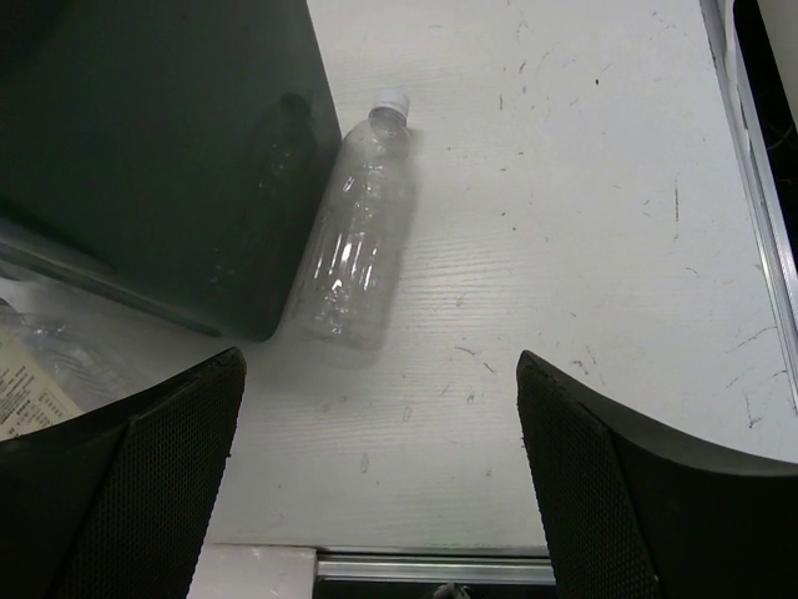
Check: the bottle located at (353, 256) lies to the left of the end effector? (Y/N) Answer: Y
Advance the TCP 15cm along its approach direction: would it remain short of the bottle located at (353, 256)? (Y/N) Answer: Y
